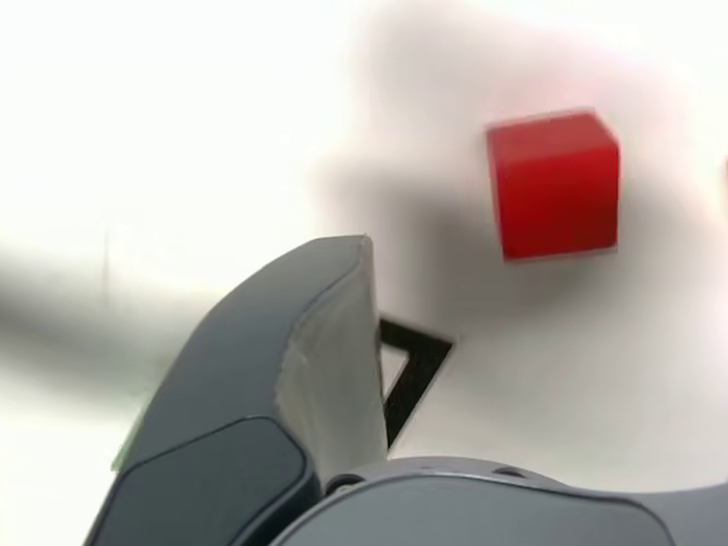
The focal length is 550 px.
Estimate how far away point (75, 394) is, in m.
0.324
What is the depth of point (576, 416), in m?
0.295
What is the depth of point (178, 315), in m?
0.283
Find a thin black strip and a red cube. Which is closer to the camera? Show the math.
Thin black strip: at (428, 350), depth ~ 27.9 cm
Red cube: at (556, 162), depth ~ 17.9 cm
Comparison: 17.9 < 27.9
Closer: red cube
